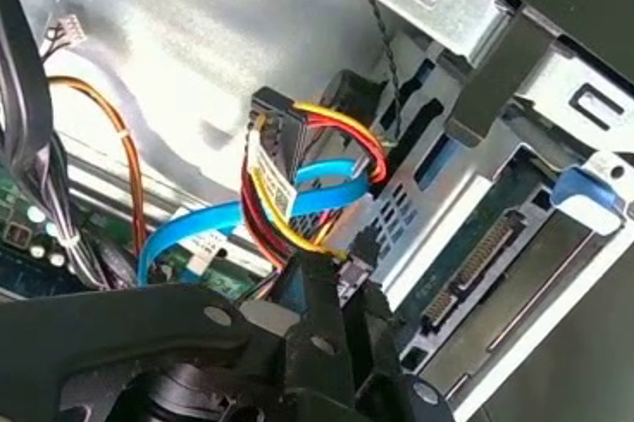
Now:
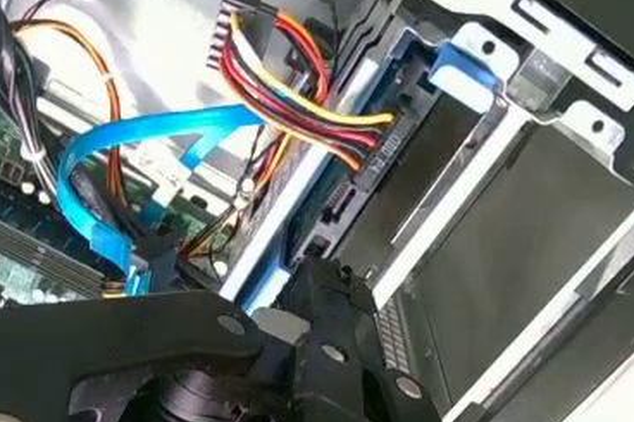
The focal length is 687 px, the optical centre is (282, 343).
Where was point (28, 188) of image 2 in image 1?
[38, 252]
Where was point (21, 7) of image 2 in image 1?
hidden
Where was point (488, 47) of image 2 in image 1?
[617, 171]
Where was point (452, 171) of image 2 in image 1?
[559, 282]
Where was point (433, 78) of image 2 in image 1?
[554, 199]
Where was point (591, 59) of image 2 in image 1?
out of view
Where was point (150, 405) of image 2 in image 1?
on the gripper
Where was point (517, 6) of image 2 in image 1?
out of view
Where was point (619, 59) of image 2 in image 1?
out of view
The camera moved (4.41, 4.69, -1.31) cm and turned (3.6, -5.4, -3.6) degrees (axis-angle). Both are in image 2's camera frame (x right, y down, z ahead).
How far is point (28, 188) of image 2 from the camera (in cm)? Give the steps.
Same point in image 1: (38, 252)
Lens distortion: small
With the camera's turn undone = (38, 252) rotated by (-3.6, 5.4, 3.6) degrees = (115, 285)
Parallax in y = 285 - 188 = 97 px
Pixels from centre = 285 - 343 = -58 px
Depth = (focal length × move down - pixels from centre × move ahead) / parallax = (687 × 4.69 - (-58) × (-1.31)) / 97 = (3222.03 - 75.98) / 97 = 3146.05 / 97 = 32.4 cm
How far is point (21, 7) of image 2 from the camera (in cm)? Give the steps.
Same point in image 1: hidden, so can't triangulate
Depth by eye ≈ 29.7 cm
